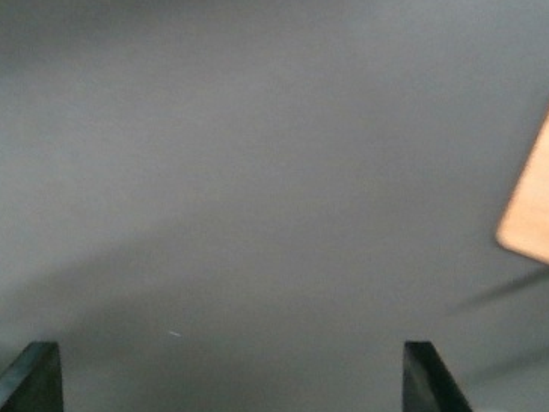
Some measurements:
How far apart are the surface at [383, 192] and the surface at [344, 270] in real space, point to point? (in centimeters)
Approximately 8.5 cm.

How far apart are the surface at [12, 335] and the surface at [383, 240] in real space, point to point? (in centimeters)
Approximately 39.8 cm.

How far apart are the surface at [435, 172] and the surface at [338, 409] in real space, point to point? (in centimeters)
Approximately 25.4 cm.

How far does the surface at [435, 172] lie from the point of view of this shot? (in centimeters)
It's about 55.1 cm away.

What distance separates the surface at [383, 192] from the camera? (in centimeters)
Close to 55.8 cm.

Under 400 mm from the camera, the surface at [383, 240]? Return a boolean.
false

